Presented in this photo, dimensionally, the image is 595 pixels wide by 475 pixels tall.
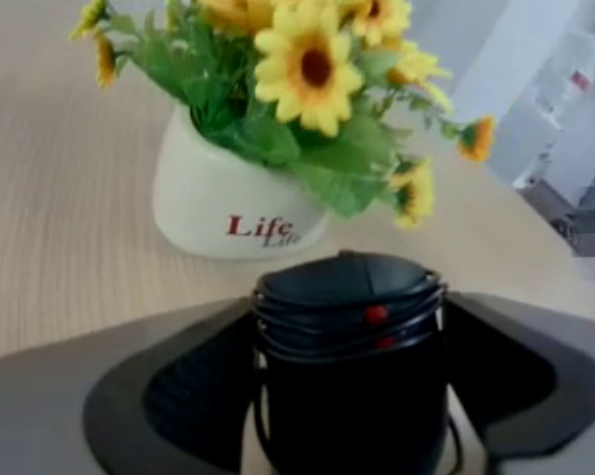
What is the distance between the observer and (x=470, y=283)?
0.259 metres

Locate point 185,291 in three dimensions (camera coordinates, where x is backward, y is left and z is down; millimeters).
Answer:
(-174, 64, 32)

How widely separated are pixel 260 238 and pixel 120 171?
0.120 m

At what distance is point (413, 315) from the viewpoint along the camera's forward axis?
0.098 m

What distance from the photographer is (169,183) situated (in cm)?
16.0

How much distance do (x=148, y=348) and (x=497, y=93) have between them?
1.251 m

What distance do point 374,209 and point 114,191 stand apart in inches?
8.65

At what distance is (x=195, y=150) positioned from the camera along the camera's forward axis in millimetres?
143

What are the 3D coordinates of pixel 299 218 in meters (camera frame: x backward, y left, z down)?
(-0.180, -0.001, -0.011)

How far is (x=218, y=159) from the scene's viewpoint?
142 mm

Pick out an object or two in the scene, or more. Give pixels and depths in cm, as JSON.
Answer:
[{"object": "computer mouse", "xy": [348, 336], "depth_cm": 9.5}]

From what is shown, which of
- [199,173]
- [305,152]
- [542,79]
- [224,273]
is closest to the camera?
[305,152]

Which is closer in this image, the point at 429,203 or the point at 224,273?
the point at 429,203

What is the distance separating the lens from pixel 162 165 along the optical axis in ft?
0.536

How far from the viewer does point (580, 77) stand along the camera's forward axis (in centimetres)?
89.2

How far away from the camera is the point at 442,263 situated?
0.872ft

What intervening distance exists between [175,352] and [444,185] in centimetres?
38.0

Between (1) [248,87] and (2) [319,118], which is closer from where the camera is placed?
(2) [319,118]
